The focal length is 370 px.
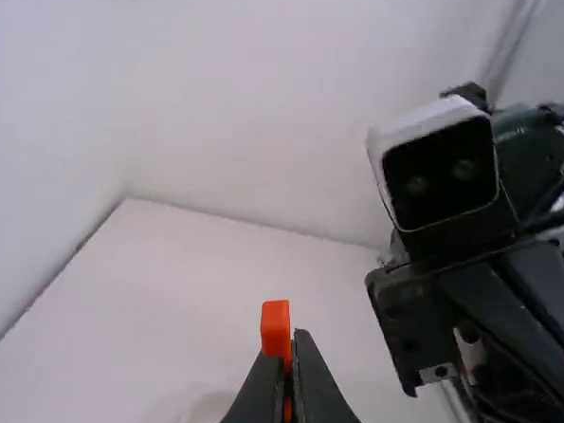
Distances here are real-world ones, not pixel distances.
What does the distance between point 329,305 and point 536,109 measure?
0.651m

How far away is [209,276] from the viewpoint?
742 millimetres

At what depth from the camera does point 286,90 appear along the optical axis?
847 mm

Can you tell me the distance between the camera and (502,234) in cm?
16.9

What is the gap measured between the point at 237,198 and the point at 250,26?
40.4 cm

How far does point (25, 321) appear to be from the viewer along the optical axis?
1.780 ft

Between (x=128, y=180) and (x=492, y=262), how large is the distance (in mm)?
927

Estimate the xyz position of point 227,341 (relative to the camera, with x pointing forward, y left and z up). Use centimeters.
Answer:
(60.1, 8.8, -21.3)

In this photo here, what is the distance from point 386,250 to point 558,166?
32.87 inches

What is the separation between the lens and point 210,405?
0.464 meters

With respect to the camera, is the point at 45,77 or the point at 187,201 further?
the point at 187,201

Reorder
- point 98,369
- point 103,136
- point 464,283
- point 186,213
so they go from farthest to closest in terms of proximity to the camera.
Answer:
point 186,213 > point 103,136 > point 98,369 > point 464,283

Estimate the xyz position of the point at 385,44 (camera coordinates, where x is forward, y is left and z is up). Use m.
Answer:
(0.805, -0.225, 0.364)

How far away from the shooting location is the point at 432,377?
0.558ft

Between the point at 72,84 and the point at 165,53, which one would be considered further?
the point at 165,53

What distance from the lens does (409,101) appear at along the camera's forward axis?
2.817 ft

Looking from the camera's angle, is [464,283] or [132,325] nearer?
[464,283]

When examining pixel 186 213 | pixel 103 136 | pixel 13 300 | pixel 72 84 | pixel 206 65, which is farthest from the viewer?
pixel 186 213

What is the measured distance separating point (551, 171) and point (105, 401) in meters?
0.526

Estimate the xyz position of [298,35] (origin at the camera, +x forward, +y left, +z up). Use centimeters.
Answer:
(79.6, -3.4, 37.7)

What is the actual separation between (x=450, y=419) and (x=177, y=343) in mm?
442

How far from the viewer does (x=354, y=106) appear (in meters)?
0.863

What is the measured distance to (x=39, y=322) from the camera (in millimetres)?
545
